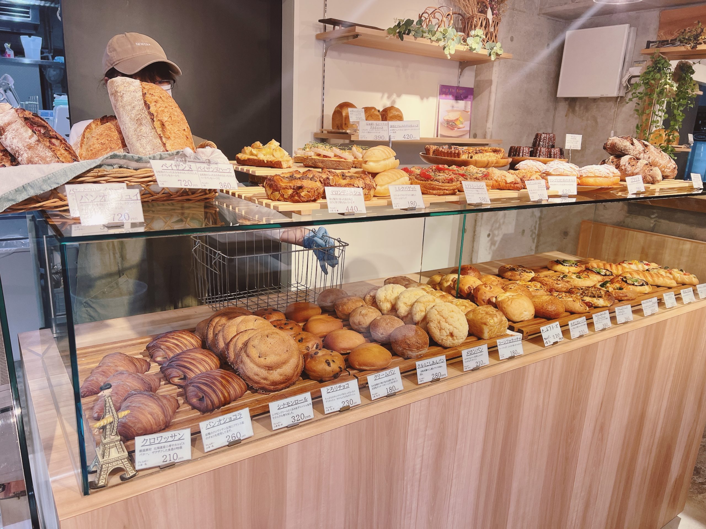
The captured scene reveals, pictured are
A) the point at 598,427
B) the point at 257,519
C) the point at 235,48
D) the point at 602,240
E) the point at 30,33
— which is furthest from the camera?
the point at 235,48

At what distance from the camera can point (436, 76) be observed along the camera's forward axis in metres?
4.17

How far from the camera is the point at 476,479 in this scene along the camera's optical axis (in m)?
1.47

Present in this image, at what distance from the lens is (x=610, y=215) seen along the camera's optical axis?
86.6 inches

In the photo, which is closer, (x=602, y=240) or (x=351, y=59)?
(x=602, y=240)

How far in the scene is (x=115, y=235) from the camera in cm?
83

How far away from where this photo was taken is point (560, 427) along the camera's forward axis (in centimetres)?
167

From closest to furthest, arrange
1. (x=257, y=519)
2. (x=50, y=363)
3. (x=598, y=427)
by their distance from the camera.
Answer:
(x=257, y=519) < (x=50, y=363) < (x=598, y=427)

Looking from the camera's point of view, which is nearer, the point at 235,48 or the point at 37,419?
the point at 37,419

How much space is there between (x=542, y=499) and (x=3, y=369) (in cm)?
167

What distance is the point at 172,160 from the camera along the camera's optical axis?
1.07 metres

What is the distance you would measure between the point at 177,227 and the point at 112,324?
1.13 ft

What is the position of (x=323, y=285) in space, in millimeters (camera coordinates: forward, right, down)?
(1465, -88, 64)

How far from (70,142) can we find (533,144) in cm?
237

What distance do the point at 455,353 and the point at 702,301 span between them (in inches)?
57.6

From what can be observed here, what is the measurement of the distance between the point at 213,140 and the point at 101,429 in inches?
111

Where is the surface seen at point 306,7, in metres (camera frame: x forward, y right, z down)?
(3.31, -0.31, -1.74)

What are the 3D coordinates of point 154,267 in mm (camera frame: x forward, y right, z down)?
(1089, -440, 8)

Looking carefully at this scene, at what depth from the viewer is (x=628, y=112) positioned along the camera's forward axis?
434 centimetres

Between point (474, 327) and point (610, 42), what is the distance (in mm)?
3955

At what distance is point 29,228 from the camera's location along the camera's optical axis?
1.22 m

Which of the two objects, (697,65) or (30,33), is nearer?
(30,33)

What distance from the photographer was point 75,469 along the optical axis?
90 centimetres
